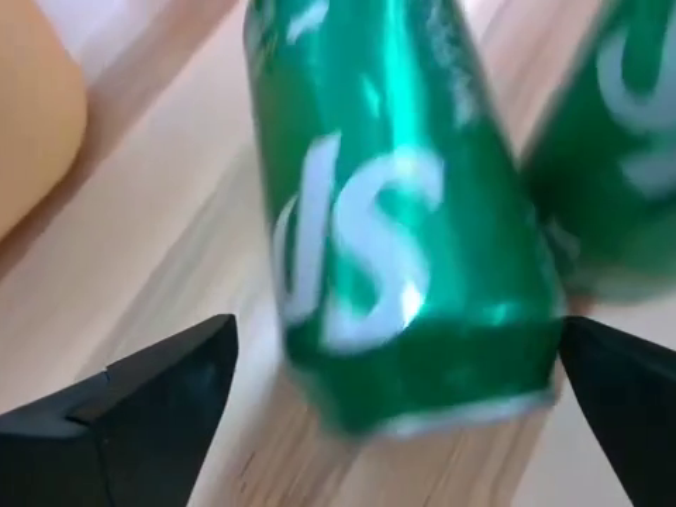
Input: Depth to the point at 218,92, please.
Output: 0.180 m
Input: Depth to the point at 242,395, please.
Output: 0.142 m
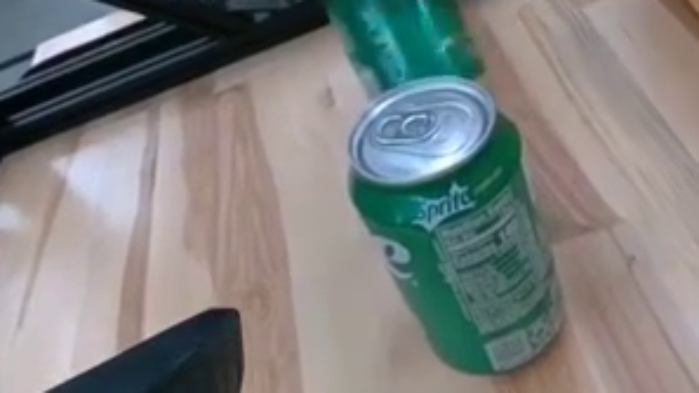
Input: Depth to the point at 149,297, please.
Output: 0.457 m
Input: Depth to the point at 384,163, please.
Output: 0.269 m
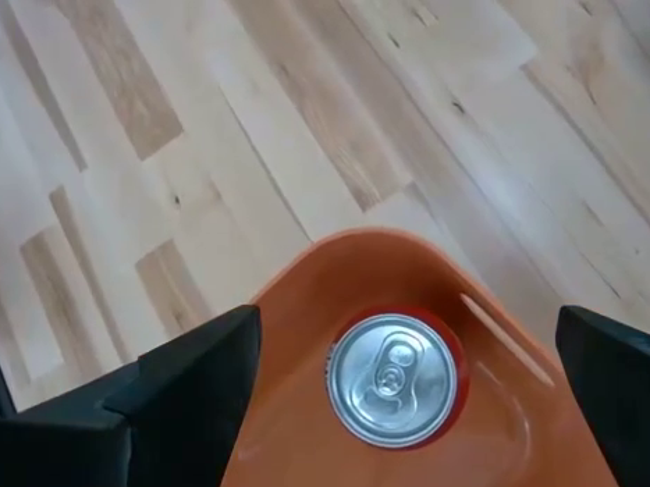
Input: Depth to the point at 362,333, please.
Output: 0.193 m
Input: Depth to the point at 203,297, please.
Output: 0.360 m
